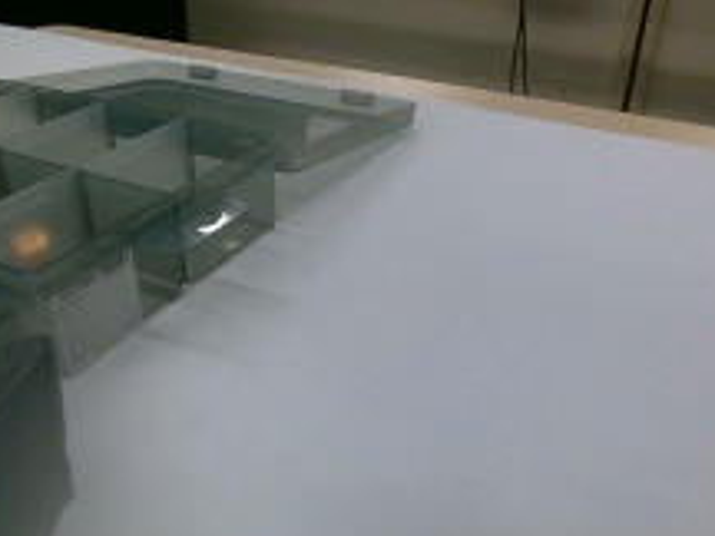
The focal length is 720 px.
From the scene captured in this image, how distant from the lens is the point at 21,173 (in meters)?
0.285

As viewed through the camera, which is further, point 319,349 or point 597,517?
point 319,349

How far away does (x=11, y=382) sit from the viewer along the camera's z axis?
0.254 ft

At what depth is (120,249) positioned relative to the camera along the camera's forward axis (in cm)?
23.1

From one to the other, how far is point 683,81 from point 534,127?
3.825 feet

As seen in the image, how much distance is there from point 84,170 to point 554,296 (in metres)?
0.181

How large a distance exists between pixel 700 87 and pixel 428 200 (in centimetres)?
128.5

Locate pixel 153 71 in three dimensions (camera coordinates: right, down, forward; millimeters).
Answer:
(-147, -141, 524)

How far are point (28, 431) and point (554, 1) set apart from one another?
1.528 meters

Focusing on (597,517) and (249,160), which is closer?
(597,517)

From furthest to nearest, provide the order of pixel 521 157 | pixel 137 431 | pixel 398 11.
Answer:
pixel 398 11 → pixel 521 157 → pixel 137 431

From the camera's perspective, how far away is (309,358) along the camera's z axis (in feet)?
0.779

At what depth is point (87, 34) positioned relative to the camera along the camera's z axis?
0.715m

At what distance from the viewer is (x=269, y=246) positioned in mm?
304

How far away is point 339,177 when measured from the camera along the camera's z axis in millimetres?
367

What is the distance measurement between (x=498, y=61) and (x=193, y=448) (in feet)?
4.786

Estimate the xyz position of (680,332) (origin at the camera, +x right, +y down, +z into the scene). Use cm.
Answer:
(11.2, 2.3, 25.1)

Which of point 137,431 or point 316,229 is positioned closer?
point 137,431

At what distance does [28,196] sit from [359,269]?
4.91 inches

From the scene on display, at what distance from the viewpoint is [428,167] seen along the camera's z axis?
37.8 cm

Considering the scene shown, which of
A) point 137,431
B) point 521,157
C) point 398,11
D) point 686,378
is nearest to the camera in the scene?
point 137,431

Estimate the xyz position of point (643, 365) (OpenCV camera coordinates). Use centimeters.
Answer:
(9.3, 3.2, 23.5)

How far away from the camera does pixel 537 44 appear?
1497 millimetres
